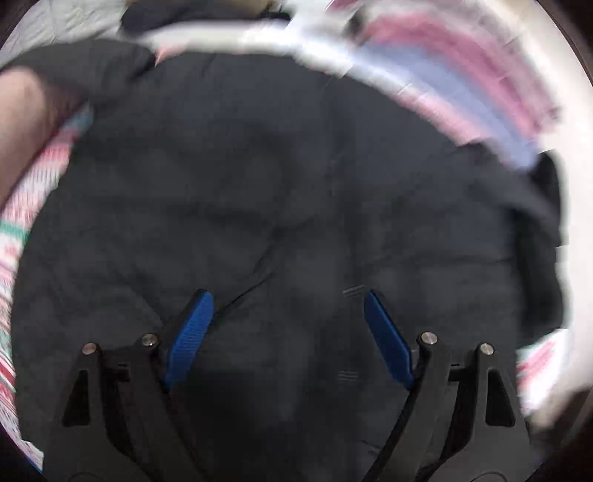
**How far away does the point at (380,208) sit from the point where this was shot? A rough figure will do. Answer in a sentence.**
I'd say 20 cm.

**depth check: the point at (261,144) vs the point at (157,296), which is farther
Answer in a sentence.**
The point at (261,144) is further away.

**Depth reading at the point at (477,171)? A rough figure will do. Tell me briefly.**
26 cm or so.

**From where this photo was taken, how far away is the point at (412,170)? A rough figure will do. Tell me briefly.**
Maybe 22 cm.

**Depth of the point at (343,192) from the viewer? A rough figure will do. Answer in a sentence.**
The camera is 19 cm from the point at (343,192).

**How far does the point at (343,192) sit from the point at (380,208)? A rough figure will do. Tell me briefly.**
About 4 cm.

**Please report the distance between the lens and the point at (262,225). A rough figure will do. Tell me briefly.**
Roughly 16 cm.

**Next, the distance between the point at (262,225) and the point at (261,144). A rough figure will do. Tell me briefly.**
Straight line: 7 cm.

